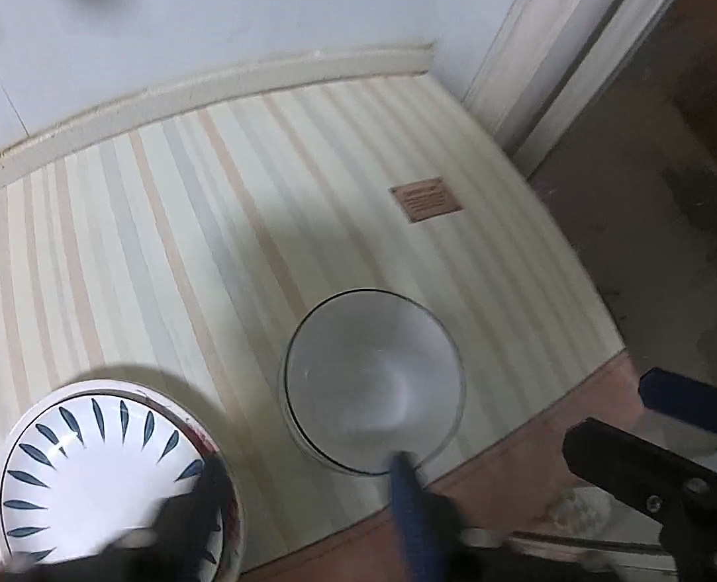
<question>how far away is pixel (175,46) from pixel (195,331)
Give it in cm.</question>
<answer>31.7 centimeters</answer>
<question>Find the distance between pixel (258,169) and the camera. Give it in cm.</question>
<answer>41.5 centimeters</answer>
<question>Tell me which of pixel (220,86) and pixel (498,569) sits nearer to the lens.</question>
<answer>pixel (498,569)</answer>
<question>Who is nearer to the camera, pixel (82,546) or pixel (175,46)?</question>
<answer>pixel (82,546)</answer>
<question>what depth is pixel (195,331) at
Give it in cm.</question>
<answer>32.8 centimeters</answer>
